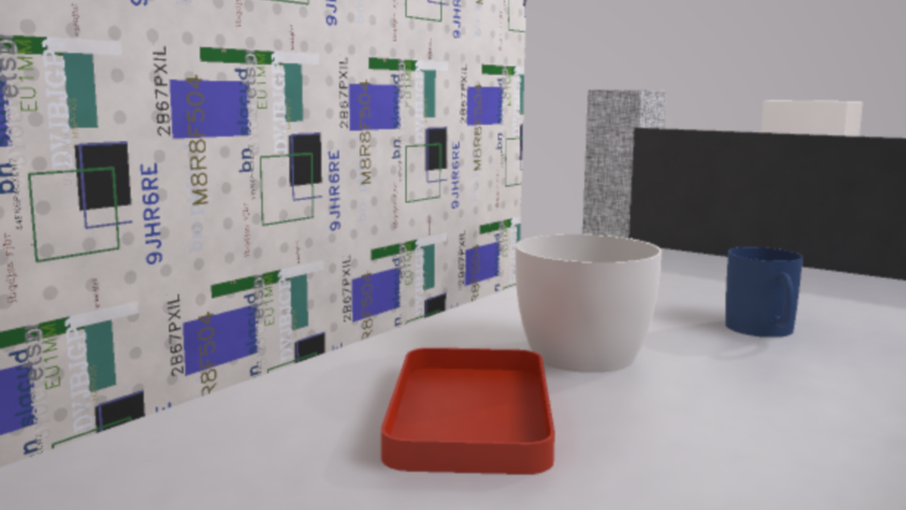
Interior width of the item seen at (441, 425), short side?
13 cm
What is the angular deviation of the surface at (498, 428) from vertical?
90 deg
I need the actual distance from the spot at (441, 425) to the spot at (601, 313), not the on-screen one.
21 cm
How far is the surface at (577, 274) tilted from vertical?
1 deg
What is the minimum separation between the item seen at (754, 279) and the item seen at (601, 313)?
14 cm
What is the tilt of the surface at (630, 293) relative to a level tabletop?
86 deg
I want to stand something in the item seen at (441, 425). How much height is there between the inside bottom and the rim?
2 cm
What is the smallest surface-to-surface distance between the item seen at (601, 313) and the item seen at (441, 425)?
2 cm
